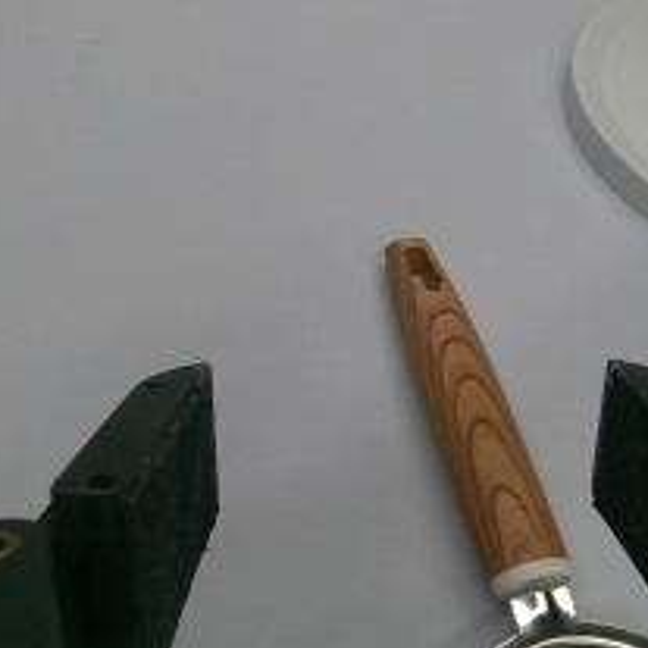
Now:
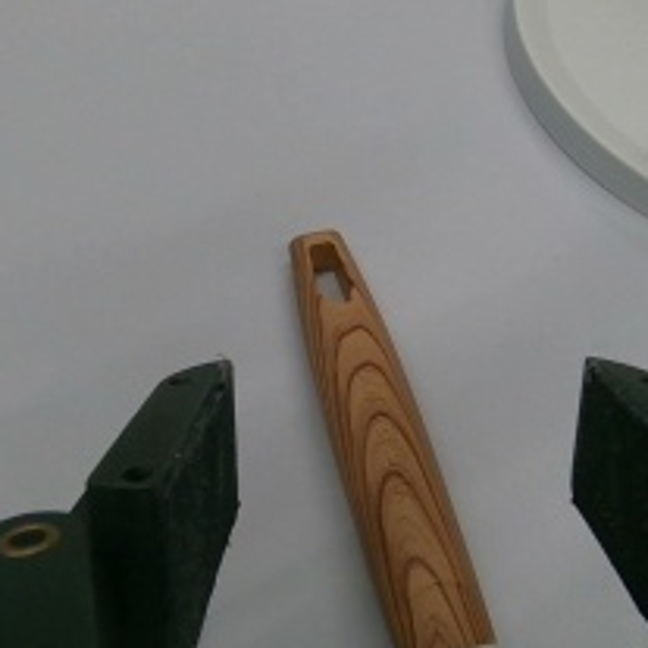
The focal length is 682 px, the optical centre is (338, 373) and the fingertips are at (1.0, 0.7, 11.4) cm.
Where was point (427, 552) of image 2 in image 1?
[511, 481]
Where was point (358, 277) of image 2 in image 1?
[445, 275]
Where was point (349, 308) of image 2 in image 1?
[439, 295]
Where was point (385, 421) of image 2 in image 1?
[472, 381]
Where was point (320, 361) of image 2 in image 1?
[414, 337]
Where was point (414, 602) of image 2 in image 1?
[501, 521]
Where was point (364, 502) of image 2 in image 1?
[456, 444]
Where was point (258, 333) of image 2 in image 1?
[354, 323]
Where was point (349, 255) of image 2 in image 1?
[436, 258]
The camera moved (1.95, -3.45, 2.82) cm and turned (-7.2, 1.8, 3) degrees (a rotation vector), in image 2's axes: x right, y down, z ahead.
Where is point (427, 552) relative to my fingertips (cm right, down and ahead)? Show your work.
In image 1: (511, 481)
Lens distortion: small
Without the rotation = (511, 481) rotated by (7.2, -1.8, -3) degrees = (490, 386)
Disparity in y = 386 − 552 = -166 px
Pixels from centre = 386 − 373 = 13 px
Depth = (focal length × move down − pixels from centre × move ahead) / disparity = (682 × (-3.45) − 13 × 2.82) / (-166) = (-2352.9 − 36.66) / (-166) = -2389.56 / (-166) = 14.4 cm
Right of the camera = (x − centre x) × depth / focal length = (427 − 338) × 14.4 / 682 = 1.9 cm
Down from the camera = (y − centre y) × depth / focal length = (552 − 373) × 14.4 / 682 = 3.8 cm
From the fingertips = (right, down, depth) − fingertips = (1.9, 3.8, 14.4) − (1.0, 0.7, 11.4) = (0.9, 3.1, 3.0) cm
Between the fingers? no
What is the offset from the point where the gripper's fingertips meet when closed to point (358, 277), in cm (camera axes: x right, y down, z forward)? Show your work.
In image 1: (445, 275)
Lens distortion: small
Without the rotation = (445, 275) rotated by (7.2, -1.8, -3) degrees = (418, 181)
Disparity in y = 181 − 277 = -96 px
Pixels from centre = 181 − 373 = -192 px
Depth = (focal length × move down − pixels from centre × move ahead) / disparity = (682 × (-3.45) − (-192) × 2.82) / (-96) = (-2352.9 − (-541.44)) / (-96) = -1811.46 / (-96) = 18.9 cm
Right of the camera = (x − centre x) × depth / focal length = (358 − 338) × 18.9 / 682 = 0.6 cm
Down from the camera = (y − centre y) × depth / focal length = (277 − 373) × 18.9 / 682 = -2.7 cm
From the fingertips = (right, down, depth) − fingertips = (0.6, -2.7, 18.9) − (1.0, 0.7, 11.4) = (-0.4, -3.4, 7.5) cm
Between the fingers? no
